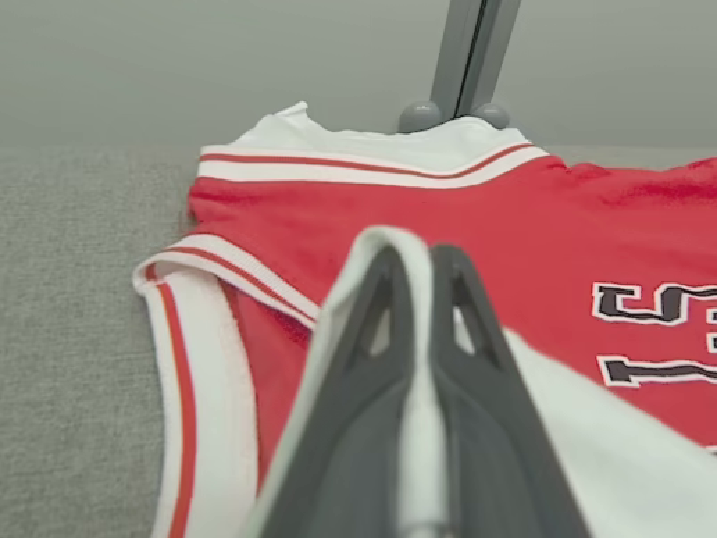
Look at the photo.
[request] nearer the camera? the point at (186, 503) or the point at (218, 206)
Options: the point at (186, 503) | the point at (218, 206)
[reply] the point at (186, 503)
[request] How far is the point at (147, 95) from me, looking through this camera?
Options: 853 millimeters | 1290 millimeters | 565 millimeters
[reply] 565 millimeters
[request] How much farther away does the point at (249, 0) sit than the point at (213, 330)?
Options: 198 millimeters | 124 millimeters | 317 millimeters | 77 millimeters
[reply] 317 millimeters
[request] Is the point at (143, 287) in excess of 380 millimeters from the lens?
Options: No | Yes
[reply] No
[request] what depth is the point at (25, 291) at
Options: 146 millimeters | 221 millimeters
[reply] 221 millimeters
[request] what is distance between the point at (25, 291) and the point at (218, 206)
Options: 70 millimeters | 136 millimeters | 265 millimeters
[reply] 70 millimeters
